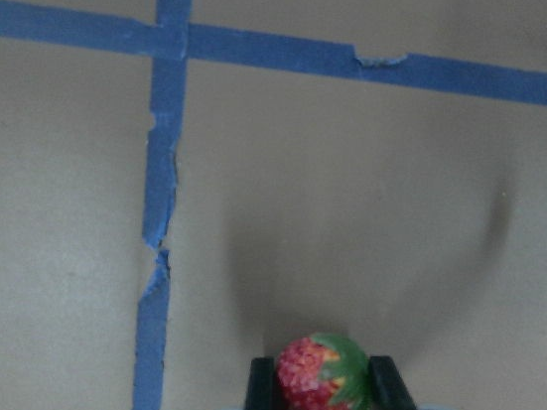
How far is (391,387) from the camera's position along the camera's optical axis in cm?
13.2

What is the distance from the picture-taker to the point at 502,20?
0.140m

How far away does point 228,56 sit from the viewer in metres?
0.137

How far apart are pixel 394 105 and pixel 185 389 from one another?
0.116 m

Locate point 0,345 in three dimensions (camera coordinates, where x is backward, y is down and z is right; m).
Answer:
(-0.150, 0.046, -0.088)

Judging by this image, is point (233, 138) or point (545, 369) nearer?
point (233, 138)

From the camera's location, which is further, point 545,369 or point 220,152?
point 545,369

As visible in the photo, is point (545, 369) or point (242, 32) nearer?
point (242, 32)

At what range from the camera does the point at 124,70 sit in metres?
0.137

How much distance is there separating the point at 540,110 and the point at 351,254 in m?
0.076

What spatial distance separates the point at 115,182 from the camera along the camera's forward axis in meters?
0.142

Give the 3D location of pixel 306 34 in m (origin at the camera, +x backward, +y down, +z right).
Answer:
(-0.138, -0.050, 0.010)

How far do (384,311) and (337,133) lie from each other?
0.204 ft

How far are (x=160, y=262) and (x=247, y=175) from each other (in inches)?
1.56

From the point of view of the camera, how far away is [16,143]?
13.9cm

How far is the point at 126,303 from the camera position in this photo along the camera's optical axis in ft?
0.490

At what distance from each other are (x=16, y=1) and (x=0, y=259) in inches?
2.99

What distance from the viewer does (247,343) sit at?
0.154 m

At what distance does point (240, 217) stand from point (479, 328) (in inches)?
3.63

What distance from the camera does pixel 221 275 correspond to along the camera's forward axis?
0.491 feet

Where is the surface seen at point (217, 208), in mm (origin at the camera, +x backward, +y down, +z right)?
(-146, 1, -17)
